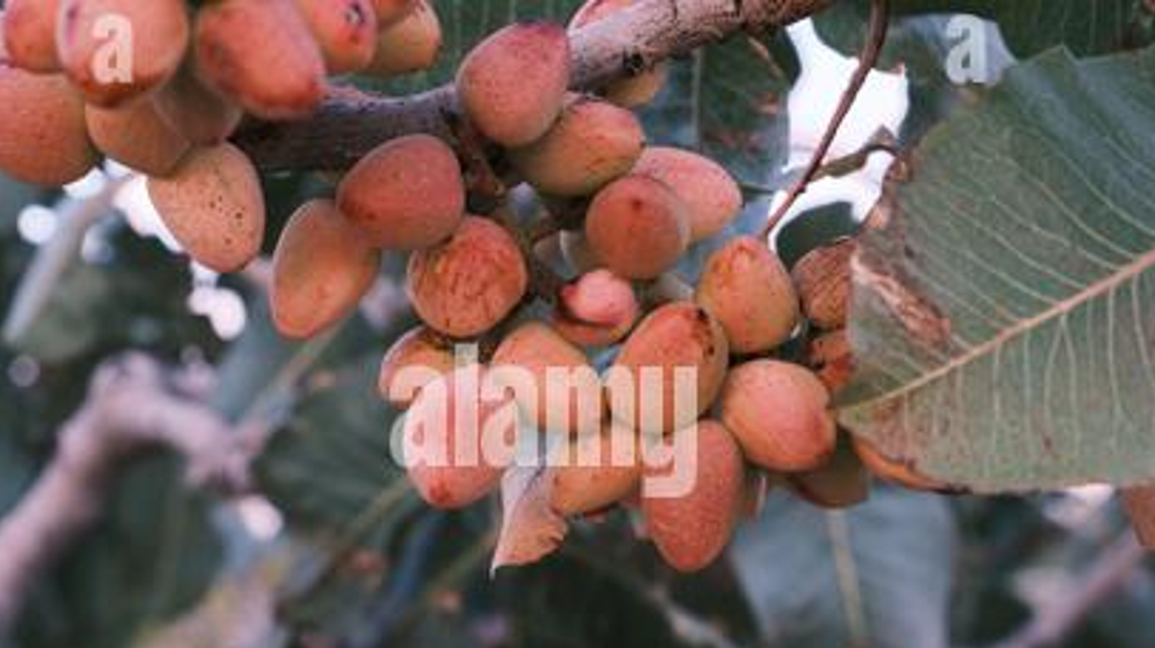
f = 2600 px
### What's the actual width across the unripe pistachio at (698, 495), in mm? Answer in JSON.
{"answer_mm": 14}

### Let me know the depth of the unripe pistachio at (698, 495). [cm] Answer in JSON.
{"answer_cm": 36.5}

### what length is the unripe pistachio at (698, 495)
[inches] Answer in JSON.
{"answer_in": 0.8}

